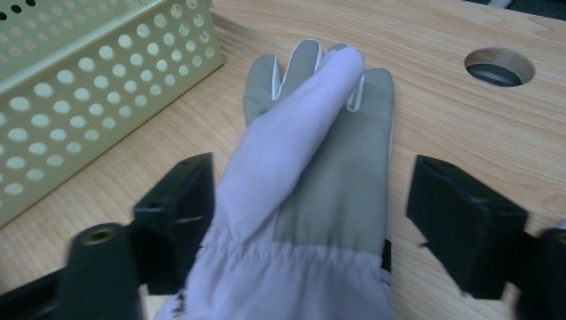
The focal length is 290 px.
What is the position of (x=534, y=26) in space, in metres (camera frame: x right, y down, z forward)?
(0.226, -0.120, 0.259)

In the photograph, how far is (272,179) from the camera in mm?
157

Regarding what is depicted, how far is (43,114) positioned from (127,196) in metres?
0.07

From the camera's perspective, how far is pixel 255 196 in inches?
6.12

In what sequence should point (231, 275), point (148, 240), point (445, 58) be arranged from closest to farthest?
point (148, 240) → point (231, 275) → point (445, 58)

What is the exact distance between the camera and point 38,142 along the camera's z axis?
19.4 cm

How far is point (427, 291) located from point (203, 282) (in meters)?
0.12

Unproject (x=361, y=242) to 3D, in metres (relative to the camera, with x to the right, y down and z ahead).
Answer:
(0.039, 0.041, 0.144)

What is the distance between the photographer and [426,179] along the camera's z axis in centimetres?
8.9

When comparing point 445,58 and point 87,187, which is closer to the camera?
point 87,187

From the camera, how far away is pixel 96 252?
5.9 cm

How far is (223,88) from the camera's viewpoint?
0.866 feet

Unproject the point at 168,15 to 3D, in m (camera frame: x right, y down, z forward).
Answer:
(-0.084, -0.107, 0.214)

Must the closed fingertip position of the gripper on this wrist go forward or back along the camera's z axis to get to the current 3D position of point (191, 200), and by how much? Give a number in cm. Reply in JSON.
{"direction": "back", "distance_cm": 3.3}

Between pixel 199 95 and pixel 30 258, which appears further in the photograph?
pixel 199 95

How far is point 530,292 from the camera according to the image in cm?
6.2

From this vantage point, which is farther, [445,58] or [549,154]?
[445,58]

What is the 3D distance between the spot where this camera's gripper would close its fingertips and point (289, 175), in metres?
0.04

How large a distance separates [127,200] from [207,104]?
10.2cm

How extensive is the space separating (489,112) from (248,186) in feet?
0.61

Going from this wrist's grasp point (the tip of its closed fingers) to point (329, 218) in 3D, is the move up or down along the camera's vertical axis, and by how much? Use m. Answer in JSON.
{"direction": "down", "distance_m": 0.024}

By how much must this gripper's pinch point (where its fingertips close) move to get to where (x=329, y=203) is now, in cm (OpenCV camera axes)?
(1.6, 1.7, 4.4)

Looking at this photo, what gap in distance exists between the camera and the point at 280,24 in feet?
1.01

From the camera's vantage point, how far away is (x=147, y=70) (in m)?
0.23

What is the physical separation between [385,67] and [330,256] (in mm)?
184

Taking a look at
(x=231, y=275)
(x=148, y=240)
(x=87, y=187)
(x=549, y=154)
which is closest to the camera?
(x=148, y=240)

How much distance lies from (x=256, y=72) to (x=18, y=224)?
0.21m
